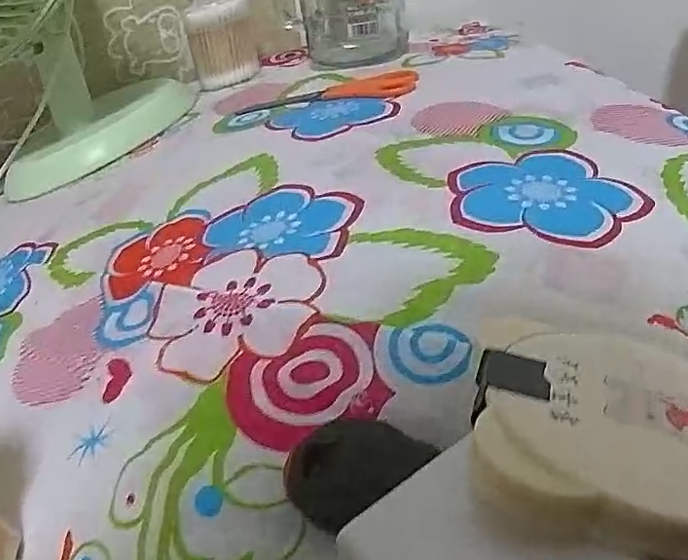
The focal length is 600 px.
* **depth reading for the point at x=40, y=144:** 45.0 centimeters
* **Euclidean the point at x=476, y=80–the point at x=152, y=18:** 33.5 centimeters
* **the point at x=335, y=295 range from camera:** 20.6 centimeters
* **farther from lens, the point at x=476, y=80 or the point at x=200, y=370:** the point at x=476, y=80
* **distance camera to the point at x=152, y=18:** 52.2 centimeters
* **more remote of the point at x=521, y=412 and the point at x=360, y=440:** the point at x=360, y=440
